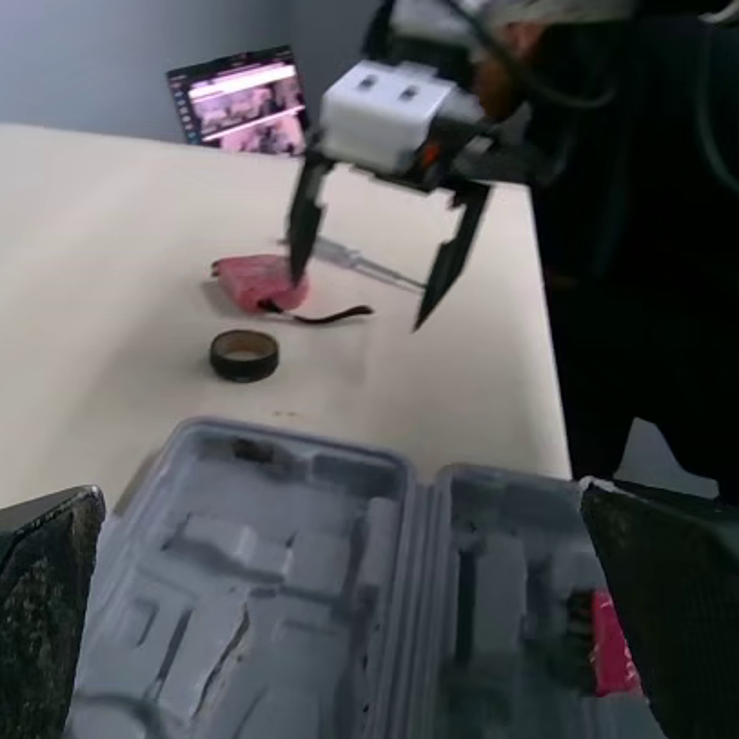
From where the camera stands, is the tape roll located at (246,354) or the tool case located at (351,663) closer?
A: the tool case
B: the tape roll
A: the tool case
For my lab report, what is the width of the tape roll located at (246,354)?
A: 40 millimetres
B: 86 millimetres
A: 40 millimetres
How far is the tool case located at (351,663) from the tape roll located at (246,354)?
A: 122 millimetres
B: 41 millimetres
C: 71 millimetres
D: 210 millimetres
D: 210 millimetres
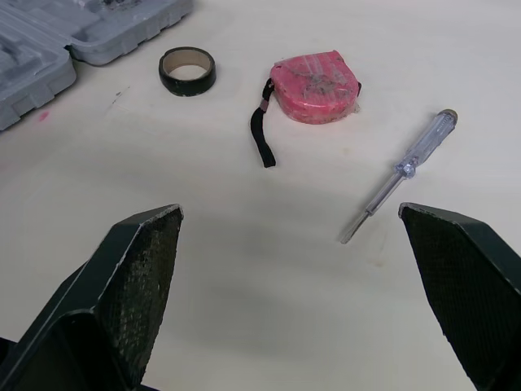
For my lab report, what is the width of the black tape roll located at (177,57)?
A: 62 millimetres
B: 41 millimetres
B: 41 millimetres
